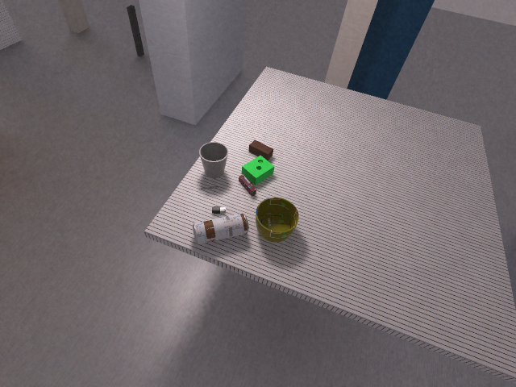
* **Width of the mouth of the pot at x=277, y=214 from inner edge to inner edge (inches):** 4.1
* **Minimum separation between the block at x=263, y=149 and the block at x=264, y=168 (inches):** 0.7
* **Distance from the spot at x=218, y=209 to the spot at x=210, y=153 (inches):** 7.3
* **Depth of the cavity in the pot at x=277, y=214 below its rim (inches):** 2.2
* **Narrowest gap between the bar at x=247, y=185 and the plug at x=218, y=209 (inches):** 3.5
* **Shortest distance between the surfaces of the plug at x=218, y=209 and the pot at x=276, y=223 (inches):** 3.4
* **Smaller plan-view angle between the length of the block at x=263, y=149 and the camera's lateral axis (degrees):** 33
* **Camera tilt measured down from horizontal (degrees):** 51
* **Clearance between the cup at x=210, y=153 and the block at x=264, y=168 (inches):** 1.9
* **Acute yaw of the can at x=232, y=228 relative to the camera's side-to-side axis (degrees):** 17
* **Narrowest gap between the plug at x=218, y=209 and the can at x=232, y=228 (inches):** 1.4
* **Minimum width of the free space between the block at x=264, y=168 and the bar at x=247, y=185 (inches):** 0.5
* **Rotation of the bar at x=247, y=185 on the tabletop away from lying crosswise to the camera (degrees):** 55
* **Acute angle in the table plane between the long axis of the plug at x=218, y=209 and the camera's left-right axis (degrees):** 2
